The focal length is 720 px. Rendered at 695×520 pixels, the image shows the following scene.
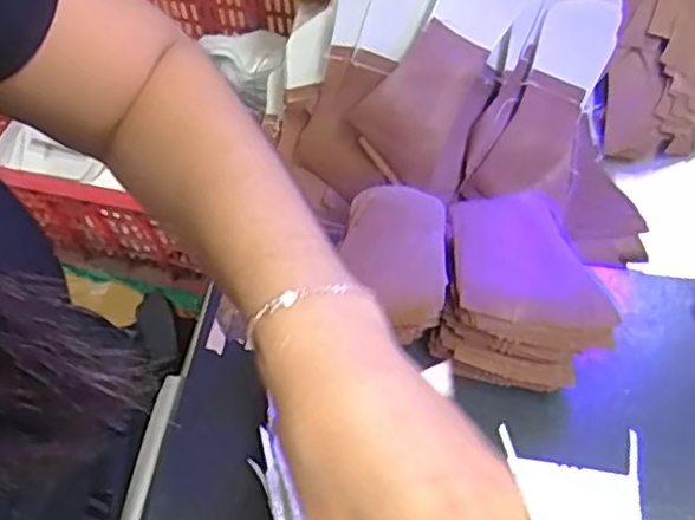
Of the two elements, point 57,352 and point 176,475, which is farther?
point 176,475

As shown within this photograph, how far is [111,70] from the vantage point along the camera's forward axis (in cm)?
30.9

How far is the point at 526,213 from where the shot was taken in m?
0.383

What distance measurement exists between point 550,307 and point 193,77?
0.664 ft

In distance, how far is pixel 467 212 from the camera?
0.387 meters

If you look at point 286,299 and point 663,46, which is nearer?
point 286,299

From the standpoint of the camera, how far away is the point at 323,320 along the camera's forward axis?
248 millimetres

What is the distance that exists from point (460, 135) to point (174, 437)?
246 mm

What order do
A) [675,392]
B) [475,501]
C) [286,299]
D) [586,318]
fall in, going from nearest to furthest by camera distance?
[475,501]
[286,299]
[586,318]
[675,392]

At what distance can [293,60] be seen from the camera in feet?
1.691

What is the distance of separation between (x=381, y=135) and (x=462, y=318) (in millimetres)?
142

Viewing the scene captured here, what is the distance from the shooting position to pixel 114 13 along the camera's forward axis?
30.4 centimetres

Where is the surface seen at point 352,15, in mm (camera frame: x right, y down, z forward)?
(3, -155, 455)

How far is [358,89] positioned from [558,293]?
0.633ft

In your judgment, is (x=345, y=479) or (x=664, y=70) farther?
(x=664, y=70)

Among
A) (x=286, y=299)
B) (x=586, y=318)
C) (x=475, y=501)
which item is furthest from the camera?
(x=586, y=318)

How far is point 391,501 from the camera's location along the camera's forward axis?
0.210 meters

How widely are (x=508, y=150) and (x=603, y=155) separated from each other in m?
0.076

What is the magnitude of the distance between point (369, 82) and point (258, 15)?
59.5 cm

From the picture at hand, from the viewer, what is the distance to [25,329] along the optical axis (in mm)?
219

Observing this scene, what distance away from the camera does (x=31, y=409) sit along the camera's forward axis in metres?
0.223

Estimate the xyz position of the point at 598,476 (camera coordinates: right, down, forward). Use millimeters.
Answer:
(127, 109, 362)

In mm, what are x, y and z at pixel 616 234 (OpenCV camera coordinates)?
(166, -16, 442)
